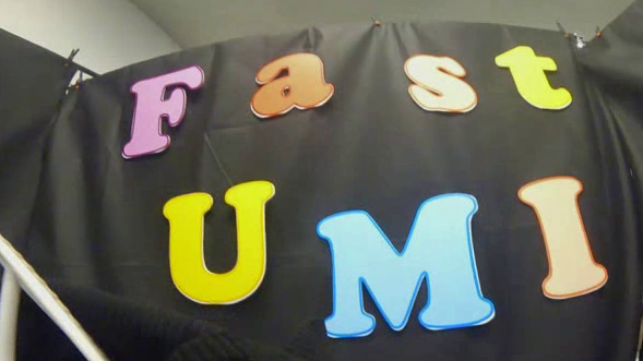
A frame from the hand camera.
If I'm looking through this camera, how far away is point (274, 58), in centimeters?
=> Depth: 98.0 centimeters.
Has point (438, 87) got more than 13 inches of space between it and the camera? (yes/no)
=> yes
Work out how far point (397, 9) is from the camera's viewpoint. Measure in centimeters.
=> I'd say 240.4 centimeters.
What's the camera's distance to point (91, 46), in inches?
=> It's 73.2 inches away.
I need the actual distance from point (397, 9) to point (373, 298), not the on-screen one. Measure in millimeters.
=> I'd say 2589 millimeters.
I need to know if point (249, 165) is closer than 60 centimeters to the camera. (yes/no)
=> no
